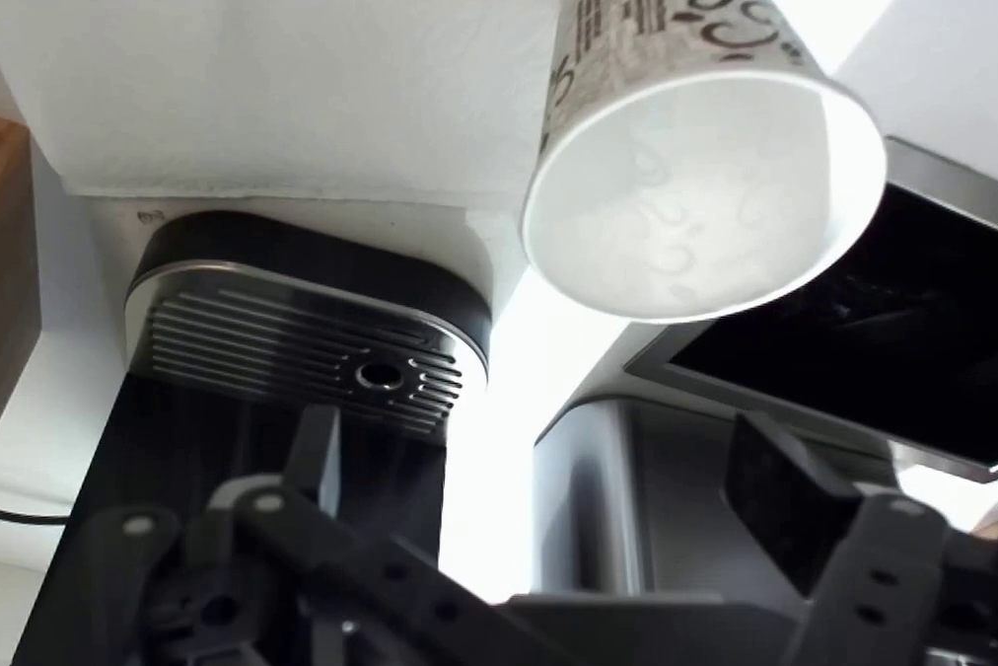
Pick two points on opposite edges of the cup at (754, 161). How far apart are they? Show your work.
Actual size ≈ 8.0 cm
Edges: (538, 161), (888, 161)
Apparent size = 888 - 538 = 350 px
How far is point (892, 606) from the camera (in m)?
0.086
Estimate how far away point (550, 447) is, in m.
0.484
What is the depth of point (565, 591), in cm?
43.1
